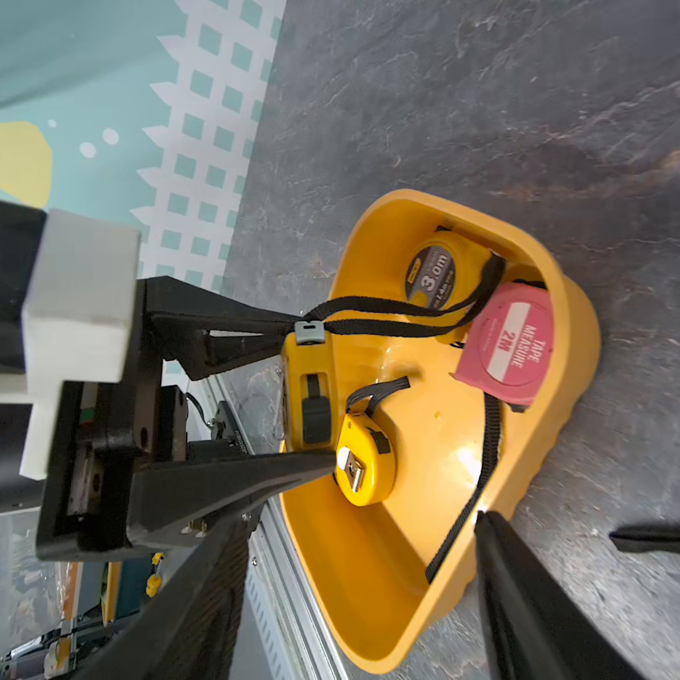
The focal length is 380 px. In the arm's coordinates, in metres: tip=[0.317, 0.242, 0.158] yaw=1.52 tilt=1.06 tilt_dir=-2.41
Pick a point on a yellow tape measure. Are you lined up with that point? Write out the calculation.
Yellow tape measure: at (314, 365)
Where the gripper would land if it went straight down: (600, 483)
Offset right in the picture ≈ -0.063 m
Offset up in the picture ≈ 0.049 m
Picture right, in the arm's axes = (cos(yaw), sin(yaw)) = (cos(1.52), sin(1.52)) = (0.051, 0.999)
Picture up, in the arm's axes = (-sin(yaw), cos(yaw)) = (-0.999, 0.051)
Move = offset right × picture right + offset up × picture up = -0.063 × (0.051, 0.999) + 0.049 × (-0.999, 0.051) = (-0.052, -0.060) m
New position = tip + move = (0.317, 0.242) + (-0.052, -0.060) = (0.265, 0.182) m
Distance to move = √((-0.052)² + (-0.060)²) = 0.079 m
Lined up (within 0.02 m)? 0.079 ≥ 0.02, so no
